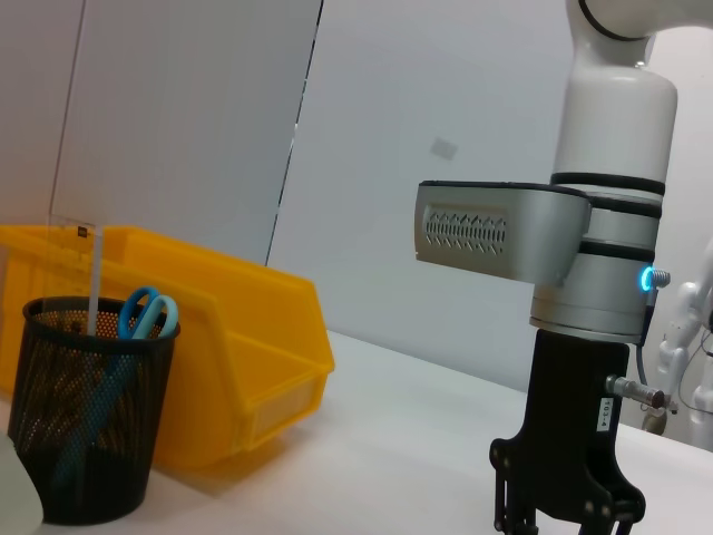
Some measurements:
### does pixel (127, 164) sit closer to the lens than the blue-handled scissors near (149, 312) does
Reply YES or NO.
NO

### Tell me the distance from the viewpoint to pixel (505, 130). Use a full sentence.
The camera depth at pixel (505, 130) is 818 mm.

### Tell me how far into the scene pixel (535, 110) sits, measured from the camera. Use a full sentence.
The range from the camera to pixel (535, 110) is 806 mm.

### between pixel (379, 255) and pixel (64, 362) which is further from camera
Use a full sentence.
Between pixel (64, 362) and pixel (379, 255), the one that lies farther from the camera is pixel (379, 255).

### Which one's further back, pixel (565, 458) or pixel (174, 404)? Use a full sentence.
Of pixel (565, 458) and pixel (174, 404), the one sitting further away is pixel (174, 404).

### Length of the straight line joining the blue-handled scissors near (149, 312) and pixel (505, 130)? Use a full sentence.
The real-world distance between the blue-handled scissors near (149, 312) and pixel (505, 130) is approximately 553 mm.

